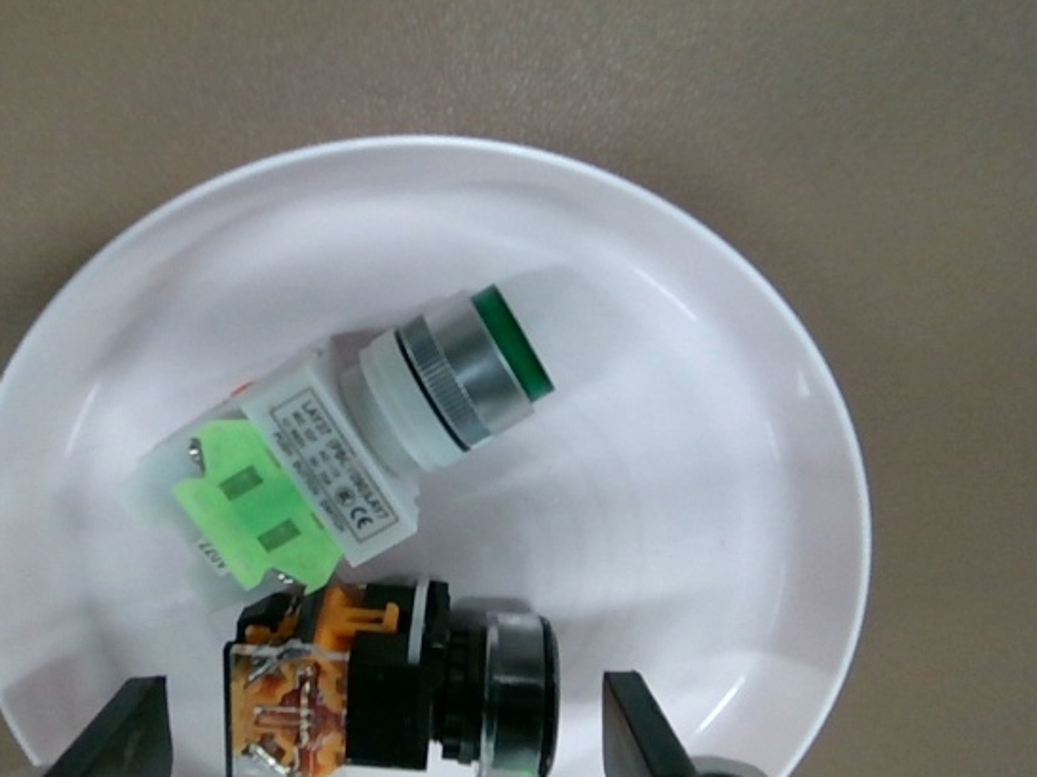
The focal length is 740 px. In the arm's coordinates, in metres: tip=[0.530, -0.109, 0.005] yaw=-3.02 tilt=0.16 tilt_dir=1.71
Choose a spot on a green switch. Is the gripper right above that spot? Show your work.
Green switch: at (344, 451)
Going straight down, the gripper lands at: (384, 686)
Offset right in the picture ≈ -0.005 m
Offset up in the picture ≈ 0.062 m
Picture right, in the arm's axes = (cos(yaw), sin(yaw)) = (cos(-3.02), sin(-3.02)) = (-0.993, -0.121)
Picture up, in the arm's axes = (-sin(yaw), cos(yaw)) = (0.121, -0.993)
Move = offset right × picture right + offset up × picture up = -0.005 × (-0.993, -0.121) + 0.062 × (0.121, -0.993) = (0.012, -0.061) m
New position = tip + move = (0.530, -0.109) + (0.012, -0.061) = (0.542, -0.170) m
Distance to move = √(0.012² + (-0.061)²) = 0.062 m
Lined up (within 0.02 m)? 0.062 ≥ 0.02, so no
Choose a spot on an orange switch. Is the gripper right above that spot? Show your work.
Orange switch: at (388, 682)
Going straight down, the gripper lands at: (384, 686)
Offset right in the picture ≈ 0.002 m
Offset up in the picture ≈ 0.014 m
Picture right, in the arm's axes = (cos(yaw), sin(yaw)) = (cos(-3.02), sin(-3.02)) = (-0.993, -0.121)
Picture up, in the arm's axes = (-sin(yaw), cos(yaw)) = (0.121, -0.993)
Move = offset right × picture right + offset up × picture up = 0.002 × (-0.993, -0.121) + 0.014 × (0.121, -0.993) = (0.000, -0.014) m
New position = tip + move = (0.530, -0.109) + (0.000, -0.014) = (0.530, -0.123) m
Distance to move = √(0.000² + (-0.014)²) = 0.014 m
Lined up (within 0.02 m)? 0.014 < 0.02, so yes
